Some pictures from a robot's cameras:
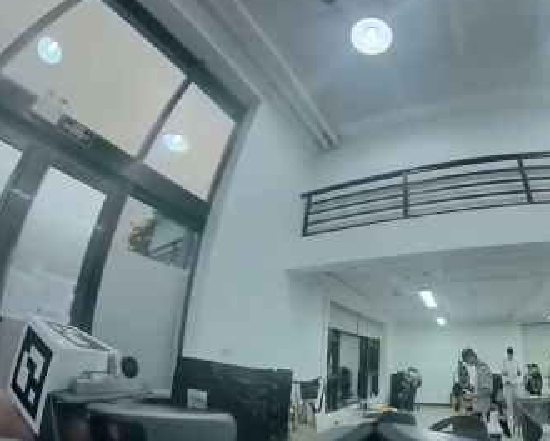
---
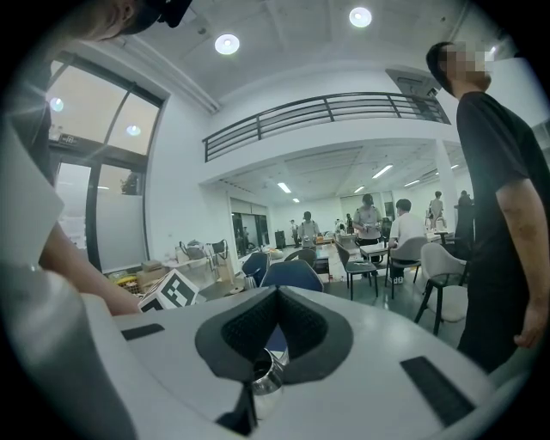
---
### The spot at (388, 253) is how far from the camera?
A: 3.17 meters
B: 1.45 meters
B

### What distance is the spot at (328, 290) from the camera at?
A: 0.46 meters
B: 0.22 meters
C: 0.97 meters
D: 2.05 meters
D

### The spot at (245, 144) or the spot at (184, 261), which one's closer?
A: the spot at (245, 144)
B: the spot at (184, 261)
B

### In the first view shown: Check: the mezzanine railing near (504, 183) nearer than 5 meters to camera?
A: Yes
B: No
A

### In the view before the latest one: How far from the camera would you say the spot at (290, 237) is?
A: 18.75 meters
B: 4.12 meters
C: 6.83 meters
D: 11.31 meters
B

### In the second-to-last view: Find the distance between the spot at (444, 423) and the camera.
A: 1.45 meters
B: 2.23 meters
A

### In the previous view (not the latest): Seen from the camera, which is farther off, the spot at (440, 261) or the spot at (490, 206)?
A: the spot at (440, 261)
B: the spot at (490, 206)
A

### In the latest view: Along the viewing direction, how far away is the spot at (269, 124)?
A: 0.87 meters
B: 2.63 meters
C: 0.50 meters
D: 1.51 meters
B

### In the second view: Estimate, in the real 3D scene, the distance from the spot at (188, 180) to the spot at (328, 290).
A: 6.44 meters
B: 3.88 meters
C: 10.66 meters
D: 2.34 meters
B

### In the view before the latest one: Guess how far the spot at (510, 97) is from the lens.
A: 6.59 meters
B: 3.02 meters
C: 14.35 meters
B

